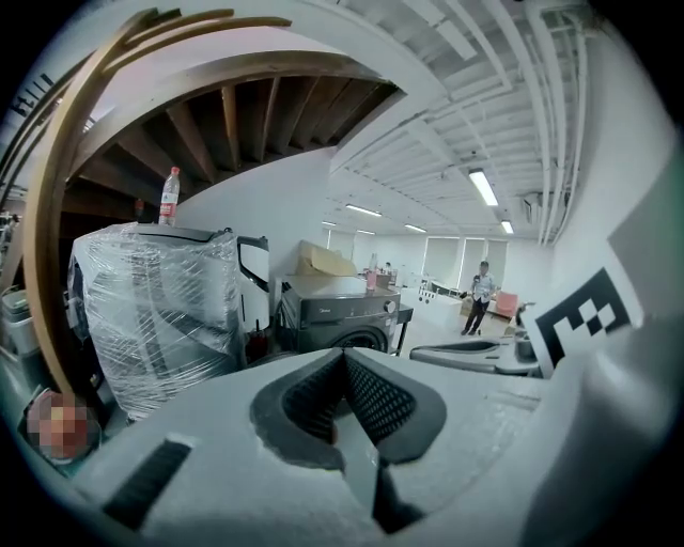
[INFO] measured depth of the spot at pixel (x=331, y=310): 2.3 feet
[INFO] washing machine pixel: (x=336, y=317)
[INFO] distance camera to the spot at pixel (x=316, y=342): 2.2 feet
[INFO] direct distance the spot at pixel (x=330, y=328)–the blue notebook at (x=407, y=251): no blue notebook visible
